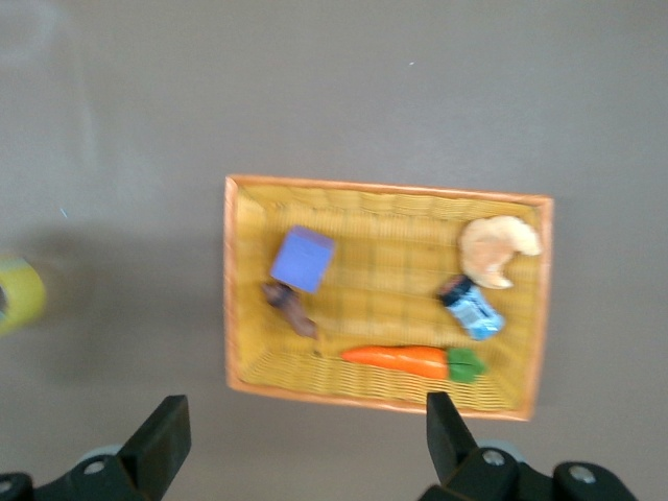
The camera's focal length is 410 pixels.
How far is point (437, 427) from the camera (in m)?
0.13
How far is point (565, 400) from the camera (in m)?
0.56
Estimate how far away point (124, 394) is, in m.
0.62
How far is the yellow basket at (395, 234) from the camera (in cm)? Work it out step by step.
Physical size ≈ 39.7 cm
Edges: (225, 285), (547, 309)
Size in the image = √((547 − 225)² + (309 − 285)²) = 323 px
Distance from the camera = focal length × physical size ÷ size in the image = 410 × 39.7 ÷ 323 = 50.4 cm
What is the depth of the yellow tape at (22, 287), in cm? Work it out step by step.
Physical size ≈ 9.5 cm
Edges: (22, 260), (22, 324)
Size in the image = 324 − 260 = 64 px
Distance from the camera = focal length × physical size ÷ size in the image = 410 × 9.5 ÷ 64 = 60.9 cm
